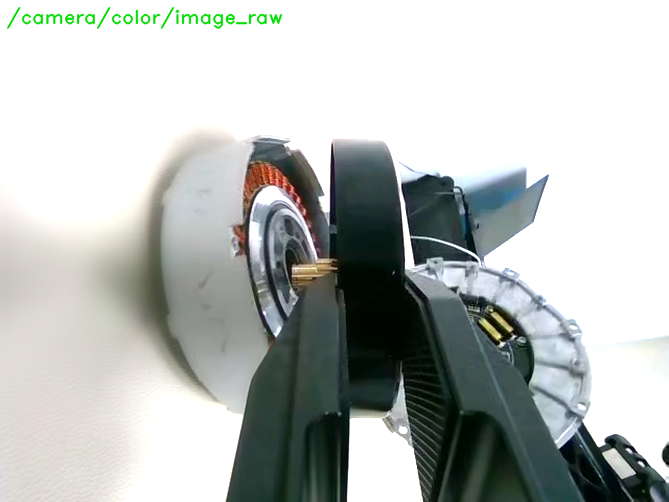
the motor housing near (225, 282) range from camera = 125 mm.
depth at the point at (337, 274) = 88 mm.
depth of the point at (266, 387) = 64 mm.
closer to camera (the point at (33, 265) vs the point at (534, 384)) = The point at (33, 265).
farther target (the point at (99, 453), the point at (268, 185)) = The point at (268, 185).
